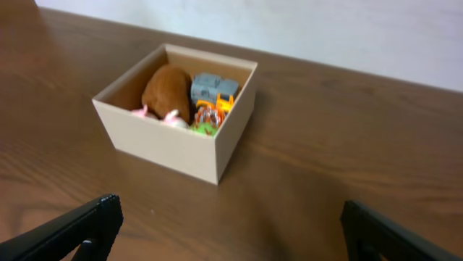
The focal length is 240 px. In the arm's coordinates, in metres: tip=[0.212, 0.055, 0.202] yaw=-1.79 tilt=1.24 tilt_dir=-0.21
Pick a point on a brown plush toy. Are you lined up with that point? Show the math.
Brown plush toy: pixel (166, 94)
Where the gripper would land if lowered straight down: below the picture
Gap right in the picture ≈ -0.106 m
Gap up in the picture ≈ 0.270 m
Picture right, in the arm's axes = (cos(yaw), sin(yaw)) = (cos(-1.79), sin(-1.79)) = (-0.217, -0.976)
Picture up, in the arm's axes = (-sin(yaw), cos(yaw)) = (0.976, -0.217)
Move = gap right × picture right + gap up × picture up = -0.106 × (-0.217, -0.976) + 0.270 × (0.976, -0.217) = (0.287, 0.045) m
Goal = tip + move = (0.212, 0.055) + (0.287, 0.045) = (0.499, 0.100) m
Length of the move = √(0.287² + 0.045²) = 0.291 m
Lined up (within 0.02 m)? 0.291 ≥ 0.02, so no
